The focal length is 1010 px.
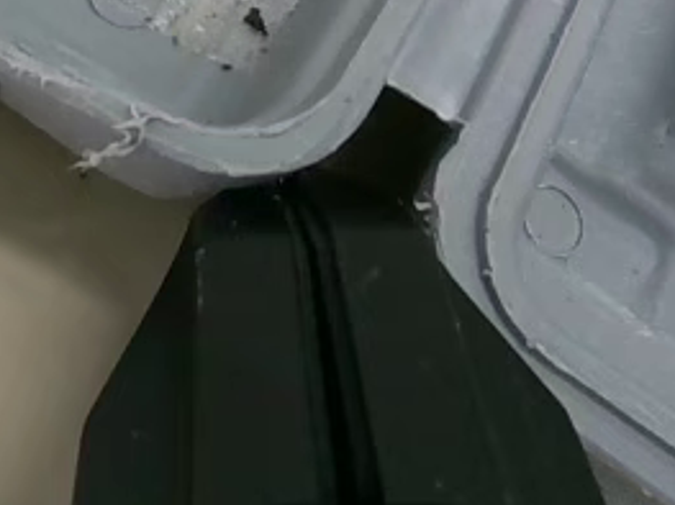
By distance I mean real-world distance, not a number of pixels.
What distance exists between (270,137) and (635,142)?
4.8 centimetres

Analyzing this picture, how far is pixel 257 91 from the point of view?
0.315 feet

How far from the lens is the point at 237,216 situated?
0.082m

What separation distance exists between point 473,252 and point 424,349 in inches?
0.74

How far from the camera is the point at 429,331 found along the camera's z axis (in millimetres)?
72

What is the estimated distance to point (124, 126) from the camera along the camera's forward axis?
0.247ft

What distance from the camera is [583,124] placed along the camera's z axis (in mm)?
111

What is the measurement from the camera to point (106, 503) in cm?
6.2

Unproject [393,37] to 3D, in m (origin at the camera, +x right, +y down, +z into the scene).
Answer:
(0.005, -0.019, 0.091)

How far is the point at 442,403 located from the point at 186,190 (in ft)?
0.102

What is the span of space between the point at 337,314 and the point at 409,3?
35 mm

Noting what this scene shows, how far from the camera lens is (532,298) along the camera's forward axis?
89mm

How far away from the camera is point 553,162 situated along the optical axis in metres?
0.109

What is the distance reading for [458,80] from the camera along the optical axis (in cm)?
9.2

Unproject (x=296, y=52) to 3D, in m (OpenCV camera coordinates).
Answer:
(-0.004, -0.019, 0.096)

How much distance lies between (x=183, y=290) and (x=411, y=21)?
1.35 inches

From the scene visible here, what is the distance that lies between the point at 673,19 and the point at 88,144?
7.3cm

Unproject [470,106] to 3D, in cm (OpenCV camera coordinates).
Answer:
(1.2, -1.3, 9.2)
